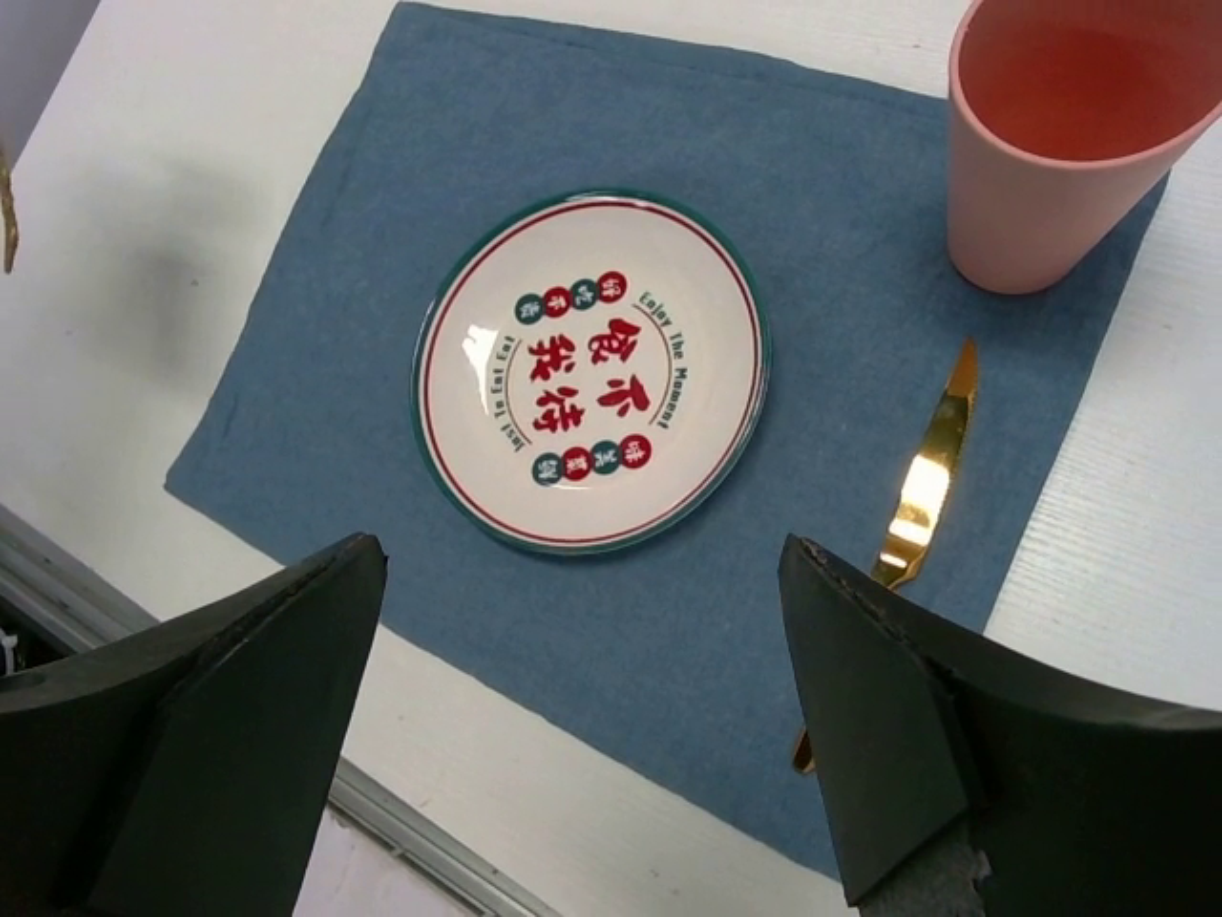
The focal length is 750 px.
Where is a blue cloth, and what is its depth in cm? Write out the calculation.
Pixel: (646, 648)
Opposite edges: (508, 696), (802, 68)
Apparent size = sqrt((802 - 508)**2 + (696 - 68)**2) = 693 px
Real size ~ 37.4 cm
Distance from the camera = focal length * real size / apparent size = 750 * 37.4 / 693 = 40.5 cm
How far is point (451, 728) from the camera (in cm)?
40.0
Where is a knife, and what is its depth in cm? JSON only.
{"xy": [930, 472], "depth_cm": 34.7}
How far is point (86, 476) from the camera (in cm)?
52.3
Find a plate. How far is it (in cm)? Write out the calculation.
Pixel: (592, 373)
Opposite edges: (590, 191), (590, 551)
Apparent size = 551 - 191 = 360 px
Real size ~ 19.9 cm
Distance from the camera = focal length * real size / apparent size = 750 * 19.9 / 360 = 41.5 cm
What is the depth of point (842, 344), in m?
0.37
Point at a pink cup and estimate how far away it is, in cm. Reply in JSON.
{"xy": [1079, 96], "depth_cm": 29.6}
